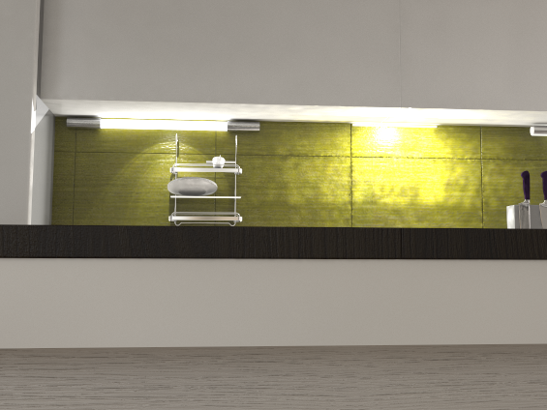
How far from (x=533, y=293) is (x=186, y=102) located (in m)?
1.72

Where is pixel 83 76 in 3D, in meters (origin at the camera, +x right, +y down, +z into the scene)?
(-0.64, -0.43, 2.90)

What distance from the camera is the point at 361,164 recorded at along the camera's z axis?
331 cm

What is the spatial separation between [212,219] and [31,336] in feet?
5.77

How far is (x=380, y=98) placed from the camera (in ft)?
9.82

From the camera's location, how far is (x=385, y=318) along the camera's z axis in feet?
4.73

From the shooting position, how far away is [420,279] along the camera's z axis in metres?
1.45

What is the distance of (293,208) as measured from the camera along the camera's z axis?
129 inches

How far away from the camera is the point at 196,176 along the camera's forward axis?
3245 mm

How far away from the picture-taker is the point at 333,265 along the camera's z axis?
56.6 inches

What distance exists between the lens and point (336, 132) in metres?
3.31

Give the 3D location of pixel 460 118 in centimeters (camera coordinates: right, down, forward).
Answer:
(70, -33, 320)

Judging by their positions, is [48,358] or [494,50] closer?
[48,358]

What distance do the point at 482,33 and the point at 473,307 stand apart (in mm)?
1824

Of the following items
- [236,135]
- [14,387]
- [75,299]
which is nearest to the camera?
[75,299]

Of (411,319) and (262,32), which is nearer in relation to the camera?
(411,319)

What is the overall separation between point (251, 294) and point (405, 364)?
39 centimetres

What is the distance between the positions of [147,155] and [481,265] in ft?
6.48

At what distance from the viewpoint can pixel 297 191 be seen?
10.8 ft

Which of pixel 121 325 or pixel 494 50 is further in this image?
pixel 494 50

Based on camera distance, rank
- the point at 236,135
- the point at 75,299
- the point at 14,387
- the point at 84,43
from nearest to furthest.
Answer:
the point at 75,299 < the point at 14,387 < the point at 84,43 < the point at 236,135

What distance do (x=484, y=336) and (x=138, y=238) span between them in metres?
0.60

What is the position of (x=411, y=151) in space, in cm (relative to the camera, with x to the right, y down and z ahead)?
(54, -21, 333)
